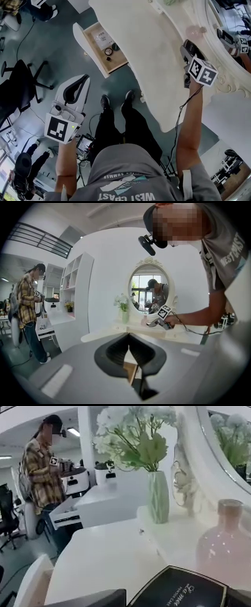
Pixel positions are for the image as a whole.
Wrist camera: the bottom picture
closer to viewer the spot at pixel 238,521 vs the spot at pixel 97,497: The spot at pixel 238,521.
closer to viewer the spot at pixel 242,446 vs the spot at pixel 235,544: The spot at pixel 235,544.
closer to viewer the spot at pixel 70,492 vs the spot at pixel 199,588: The spot at pixel 199,588.
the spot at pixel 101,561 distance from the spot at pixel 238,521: 371 millimeters.
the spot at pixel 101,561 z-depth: 391 millimeters.
